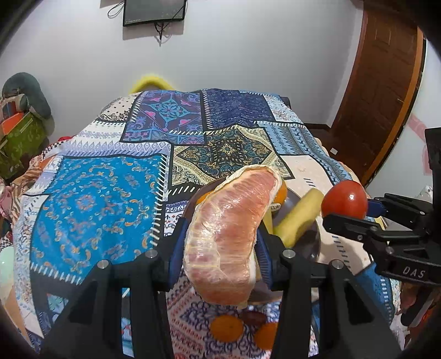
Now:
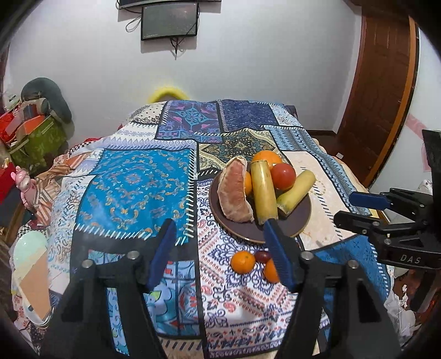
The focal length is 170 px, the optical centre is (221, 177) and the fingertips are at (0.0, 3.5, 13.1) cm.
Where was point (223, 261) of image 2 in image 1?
[200, 325]
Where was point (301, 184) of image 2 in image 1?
[306, 207]
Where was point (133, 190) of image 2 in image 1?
[84, 221]
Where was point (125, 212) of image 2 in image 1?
[76, 252]
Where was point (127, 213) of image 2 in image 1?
[78, 253]
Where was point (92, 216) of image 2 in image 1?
[44, 254]
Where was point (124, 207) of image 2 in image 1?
[75, 245]
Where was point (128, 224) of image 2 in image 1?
[81, 267]
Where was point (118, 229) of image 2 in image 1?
[72, 272]
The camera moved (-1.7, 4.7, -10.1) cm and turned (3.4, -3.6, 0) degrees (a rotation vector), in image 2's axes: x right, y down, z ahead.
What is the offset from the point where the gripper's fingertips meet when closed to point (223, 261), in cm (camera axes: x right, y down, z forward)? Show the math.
In image 1: (200, 325)
Lens distortion: too large to triangulate
Depth by eye: about 22.3 cm
Right of the camera: about 0.3 cm
Down from the camera: about 12.0 cm
Offset = (right, down, depth) - fingertips = (0.3, 12.0, 22.3) - (0.0, 3.5, 13.1) = (0.3, 8.5, 9.2) cm
Would closing now pinch that exact spot? no
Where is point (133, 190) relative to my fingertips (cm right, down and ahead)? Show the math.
In image 1: (84, 221)
Lens distortion: too large to triangulate
Depth by eye: about 28.3 cm
Right of the camera: about -16.2 cm
Down from the camera: about 2.4 cm
Offset = (right, down, depth) - fingertips = (-16.2, 2.4, 28.3) - (0.0, 3.5, 13.1) = (-16.2, -1.1, 15.2) cm
Would closing now pinch that exact spot? no
